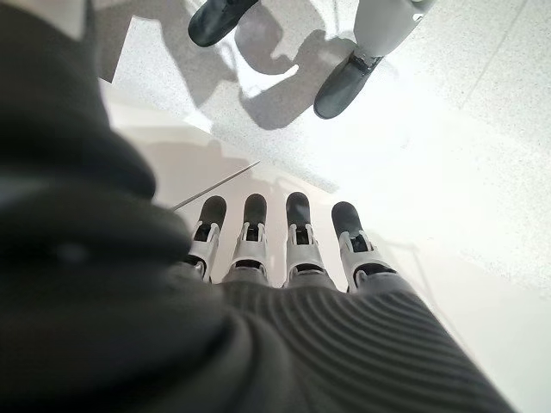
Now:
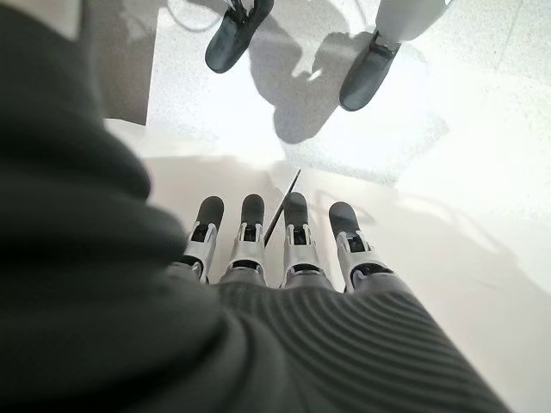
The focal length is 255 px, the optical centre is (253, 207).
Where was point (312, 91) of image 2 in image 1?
[288, 89]
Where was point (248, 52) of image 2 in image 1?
[234, 31]
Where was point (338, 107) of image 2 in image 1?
[312, 112]
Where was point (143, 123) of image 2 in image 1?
[110, 80]
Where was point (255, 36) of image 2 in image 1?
[243, 18]
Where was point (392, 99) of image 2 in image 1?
[361, 115]
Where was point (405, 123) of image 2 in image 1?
[369, 141]
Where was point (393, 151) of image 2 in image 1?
[353, 165]
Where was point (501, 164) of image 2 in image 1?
[444, 198]
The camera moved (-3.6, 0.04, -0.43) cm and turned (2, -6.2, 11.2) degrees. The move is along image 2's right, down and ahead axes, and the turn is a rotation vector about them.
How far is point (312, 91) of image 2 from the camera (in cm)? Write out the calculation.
Same point in image 1: (288, 89)
Lens distortion: small
Corrected for the turn = (288, 89) rotated by (-2, 6.2, -11.2) degrees = (293, 91)
Disparity in x = 293 - 312 = -19 px
Pixels from centre = 293 - 253 = 40 px
Depth = (focal length · move right - pixels from centre · move ahead) / disparity = (255 · (-3.6) - 40 · (-0.43)) / (-19) = (-918 - (-17.2)) / (-19) = -900.8 / (-19) = 47.4 cm
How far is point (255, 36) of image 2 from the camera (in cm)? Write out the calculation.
Same point in image 1: (243, 18)
Lens distortion: small
Corrected for the turn = (243, 18) rotated by (-2, 6.2, -11.2) degrees = (236, 35)
Disparity in x = 236 - 255 = -19 px
Pixels from centre = 236 - 253 = -17 px
Depth = (focal length · move right - pixels from centre · move ahead) / disparity = (255 · (-3.6) - (-17) · (-0.43)) / (-19) = (-918 - 7.31) / (-19) = -925.31 / (-19) = 48.7 cm
